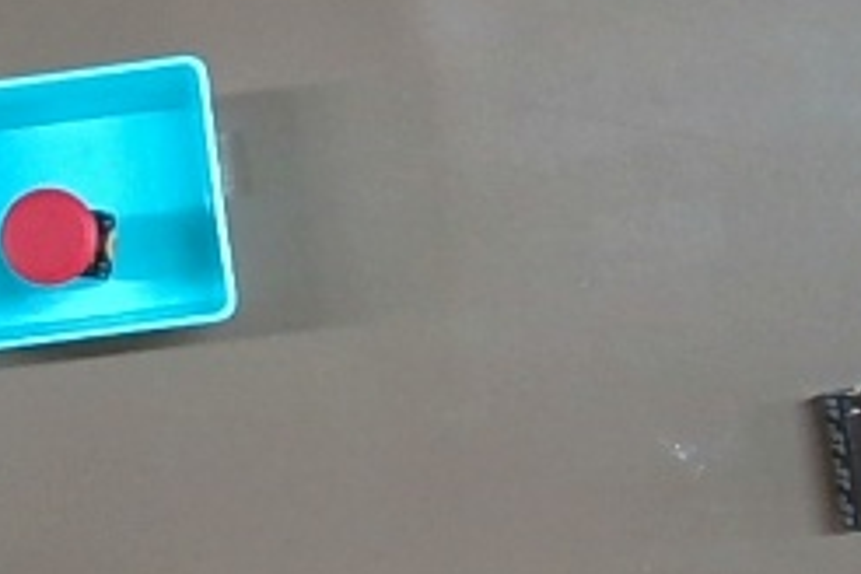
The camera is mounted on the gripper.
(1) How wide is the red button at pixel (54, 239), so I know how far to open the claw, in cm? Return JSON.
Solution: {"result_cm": 3.8}
